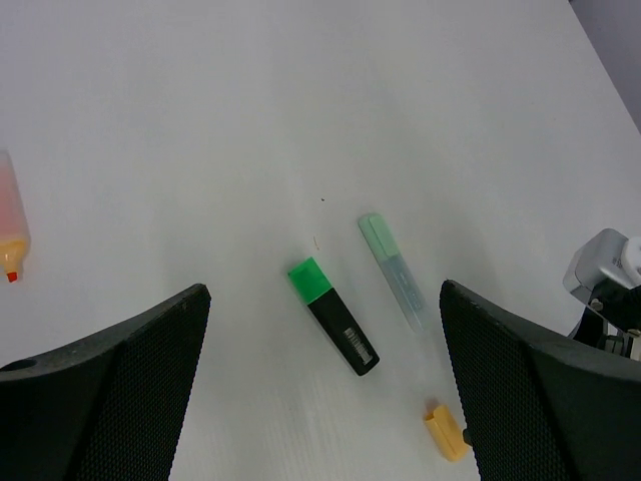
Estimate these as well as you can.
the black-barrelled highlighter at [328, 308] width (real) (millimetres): 26
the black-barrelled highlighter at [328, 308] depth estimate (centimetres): 32.2
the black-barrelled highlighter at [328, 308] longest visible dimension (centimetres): 10.4
